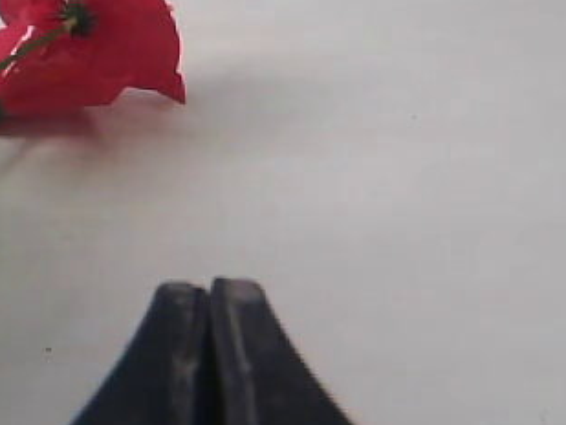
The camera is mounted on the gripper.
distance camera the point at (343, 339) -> 344 mm.
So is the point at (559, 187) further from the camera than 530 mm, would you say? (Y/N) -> N.
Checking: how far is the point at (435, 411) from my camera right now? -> 321 mm.
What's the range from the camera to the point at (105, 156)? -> 427 mm.
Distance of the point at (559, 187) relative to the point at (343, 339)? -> 134 mm.
